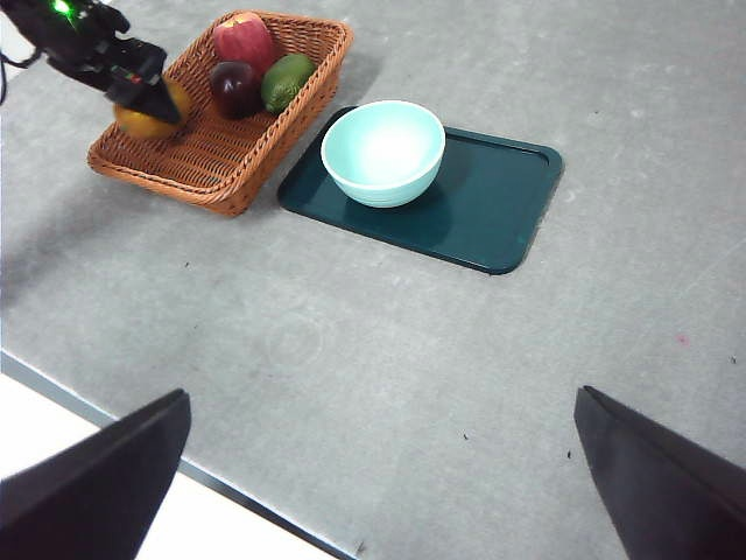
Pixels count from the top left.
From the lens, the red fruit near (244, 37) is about 24.2 in away.
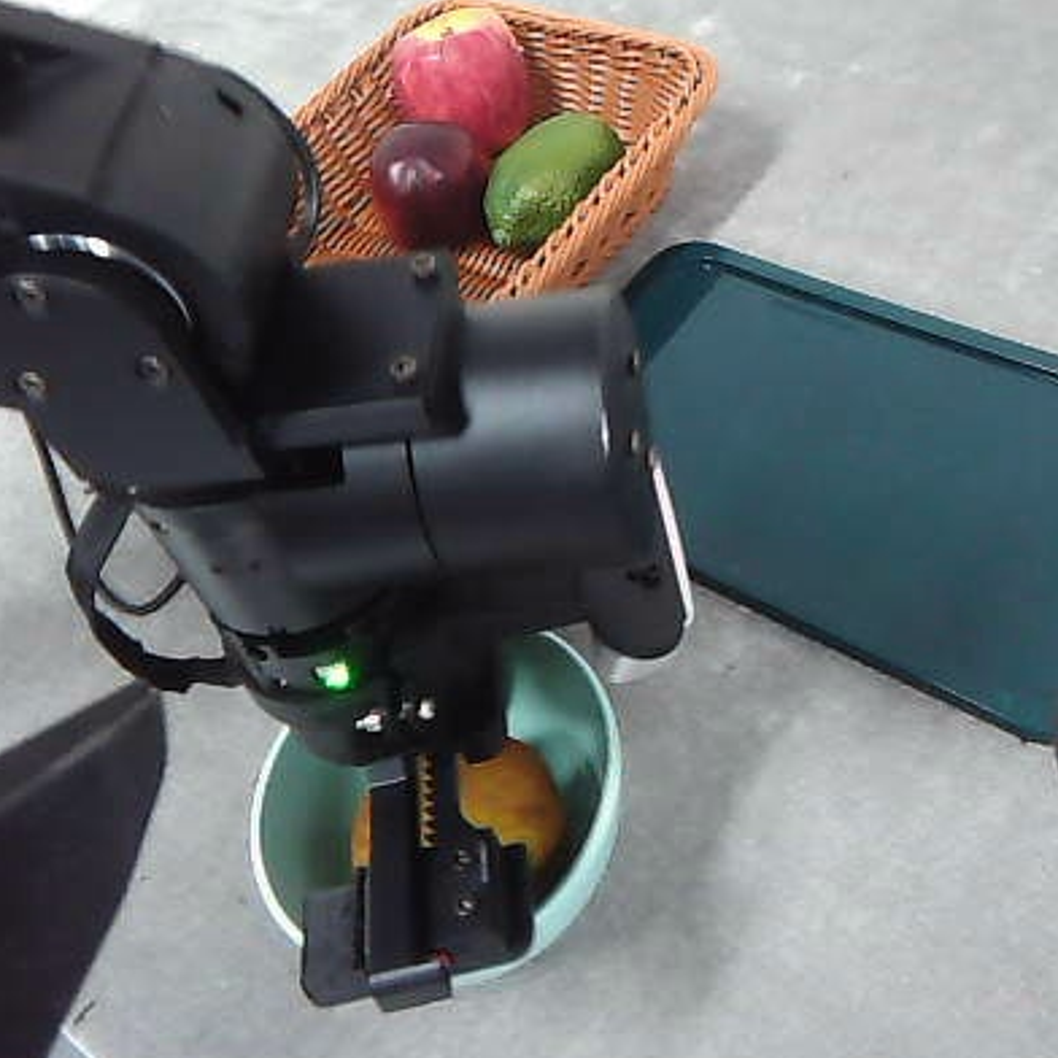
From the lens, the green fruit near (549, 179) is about 22.0 in away.
